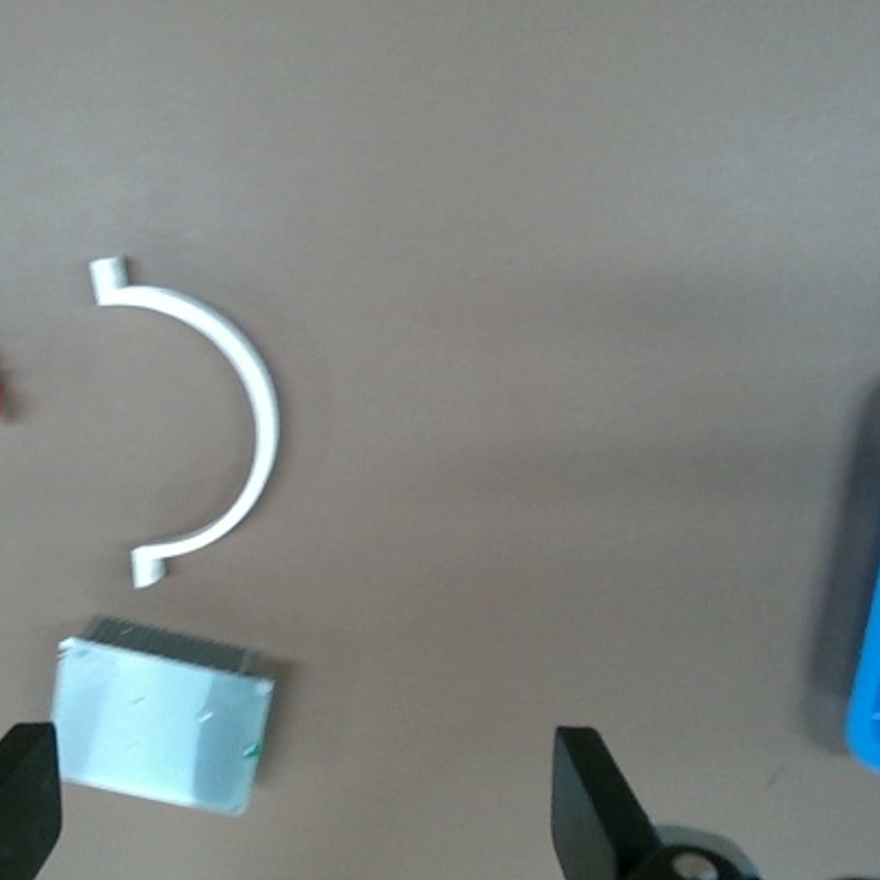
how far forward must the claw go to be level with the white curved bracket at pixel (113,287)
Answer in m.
0.323 meters
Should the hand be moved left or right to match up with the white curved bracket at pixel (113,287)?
left
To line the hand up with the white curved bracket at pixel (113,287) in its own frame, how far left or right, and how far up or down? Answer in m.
left by 0.129 meters, up by 0.129 meters
